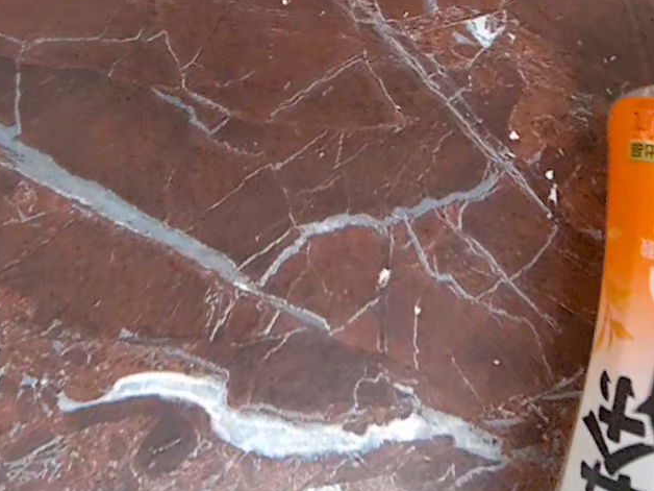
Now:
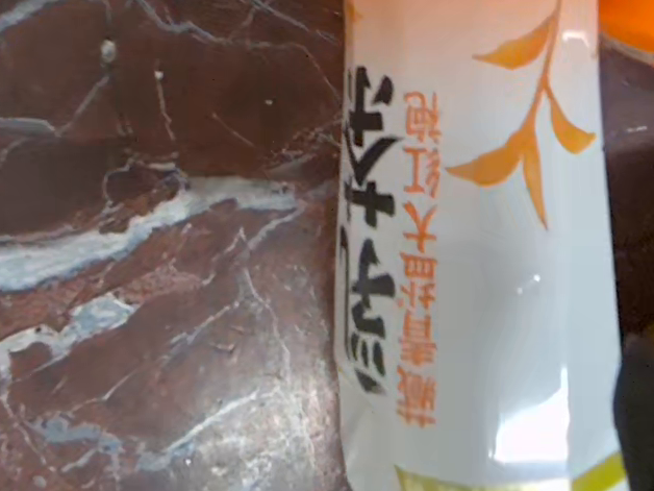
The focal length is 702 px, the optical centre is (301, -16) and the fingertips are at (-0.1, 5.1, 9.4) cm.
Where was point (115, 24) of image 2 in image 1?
[394, 258]
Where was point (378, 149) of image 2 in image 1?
[635, 450]
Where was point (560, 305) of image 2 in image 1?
out of view
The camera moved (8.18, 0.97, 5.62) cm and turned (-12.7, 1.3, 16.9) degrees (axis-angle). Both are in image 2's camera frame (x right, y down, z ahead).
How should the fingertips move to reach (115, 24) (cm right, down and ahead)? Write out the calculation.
Same point in image 1: (394, 258)
Lens distortion: small
Corrected for the turn = (394, 258) rotated by (12.7, -1.3, -16.9) degrees = (423, 58)
Shift in x = 423 - 115 = 308 px
Pixels from centre = 423 - 301 = 122 px
Depth = (focal length * move right - pixels from centre * move ahead) / shift = (702 * 8.18 - 122 * 5.62) / 308 = (5742.36 - 685.64) / 308 = 5056.72 / 308 = 16.4 cm
Right of the camera = (x - centre x) * depth / focal length = (115 - 301) * 16.4 / 702 = -4.3 cm
Down from the camera = (y - centre y) * depth / focal length = (24 - (-16)) * 16.4 / 702 = 0.9 cm
Offset = (right, down, depth) - fingertips = (-4.3, 0.9, 16.4) - (-0.1, 5.1, 9.4) = (-4.2, -4.2, 7.0) cm
Between the fingers? no
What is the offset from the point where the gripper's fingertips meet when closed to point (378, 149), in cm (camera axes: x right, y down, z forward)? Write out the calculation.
Same point in image 1: (635, 450)
Lens distortion: small
Corrected for the turn = (635, 450) rotated by (12.7, -1.3, -16.9) degrees = (672, 152)
Shift in x = 672 - 378 = 294 px
Pixels from centre = 672 - 301 = 371 px
Depth = (focal length * move right - pixels from centre * move ahead) / shift = (702 * 8.18 - 371 * 5.62) / 294 = (5742.36 - 2085.02) / 294 = 3657.34 / 294 = 12.4 cm
Right of the camera ≈ 1.4 cm
Down from the camera ≈ 2.7 cm
Offset = (right, down, depth) - fingertips = (1.4, 2.7, 12.4) - (-0.1, 5.1, 9.4) = (1.5, -2.4, 3.0) cm
Between the fingers? no
